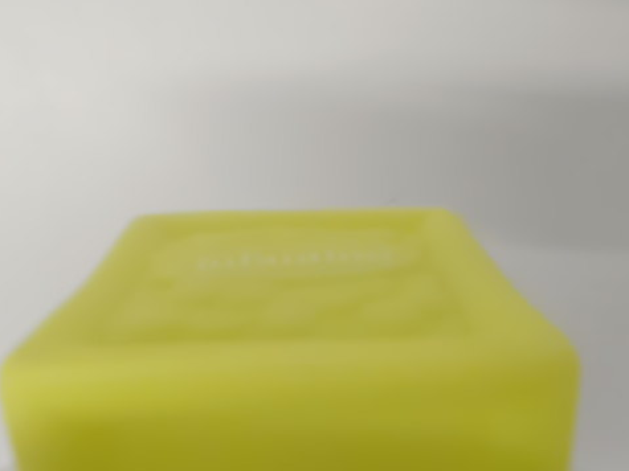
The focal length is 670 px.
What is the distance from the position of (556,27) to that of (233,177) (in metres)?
0.129

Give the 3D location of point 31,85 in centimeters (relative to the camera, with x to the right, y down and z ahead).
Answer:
(-10.4, -5.5, 24.7)

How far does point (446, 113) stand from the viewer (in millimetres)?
251

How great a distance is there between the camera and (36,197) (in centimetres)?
25.9

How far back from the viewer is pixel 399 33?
0.795 feet

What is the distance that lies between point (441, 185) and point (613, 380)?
0.369ft

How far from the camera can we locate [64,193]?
0.850 ft

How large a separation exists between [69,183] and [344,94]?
0.111m

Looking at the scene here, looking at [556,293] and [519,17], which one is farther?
[556,293]

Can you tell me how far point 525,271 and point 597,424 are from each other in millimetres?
78

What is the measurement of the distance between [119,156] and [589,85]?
17.6 centimetres

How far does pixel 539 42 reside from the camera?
0.800ft

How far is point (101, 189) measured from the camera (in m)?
0.259

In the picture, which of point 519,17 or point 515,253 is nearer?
point 519,17

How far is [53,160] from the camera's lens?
0.255 metres

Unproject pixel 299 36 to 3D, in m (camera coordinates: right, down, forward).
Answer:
(-0.005, -0.072, 0.242)

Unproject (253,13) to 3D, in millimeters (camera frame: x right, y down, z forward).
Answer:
(-22, -79, 240)

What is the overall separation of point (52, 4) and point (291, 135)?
0.096 m

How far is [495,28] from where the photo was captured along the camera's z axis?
9.53 inches

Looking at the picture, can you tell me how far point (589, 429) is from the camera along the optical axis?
290mm

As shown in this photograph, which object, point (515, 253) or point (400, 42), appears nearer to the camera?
point (400, 42)
